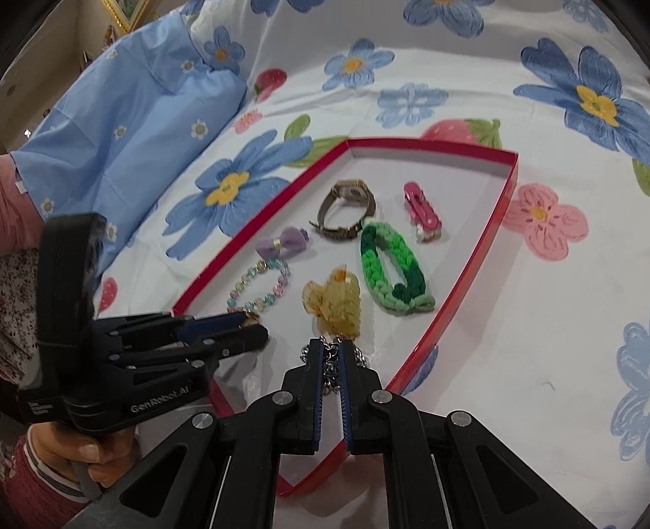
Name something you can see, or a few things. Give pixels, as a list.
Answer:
- blue pillow (123, 128)
- silver chain (331, 365)

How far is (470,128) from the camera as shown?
0.229m

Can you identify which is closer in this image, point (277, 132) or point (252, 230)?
point (252, 230)

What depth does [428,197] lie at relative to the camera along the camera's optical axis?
210 millimetres

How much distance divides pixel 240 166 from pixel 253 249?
0.224 metres

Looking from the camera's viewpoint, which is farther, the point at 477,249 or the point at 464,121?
the point at 464,121

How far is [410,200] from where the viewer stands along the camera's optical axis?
0.661 ft

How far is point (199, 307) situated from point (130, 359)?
136mm

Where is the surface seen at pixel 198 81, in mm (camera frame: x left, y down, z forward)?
(352, -515, 530)

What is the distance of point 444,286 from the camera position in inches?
6.01

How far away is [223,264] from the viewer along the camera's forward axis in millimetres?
255

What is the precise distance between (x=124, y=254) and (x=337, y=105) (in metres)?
0.511

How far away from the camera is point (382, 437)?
6.0cm

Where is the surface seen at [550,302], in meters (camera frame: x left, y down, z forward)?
(-0.137, 0.020, 0.113)

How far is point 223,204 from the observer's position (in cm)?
35.7

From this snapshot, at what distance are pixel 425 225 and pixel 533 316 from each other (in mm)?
100

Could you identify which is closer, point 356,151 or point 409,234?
point 409,234

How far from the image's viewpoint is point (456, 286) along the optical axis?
120 mm
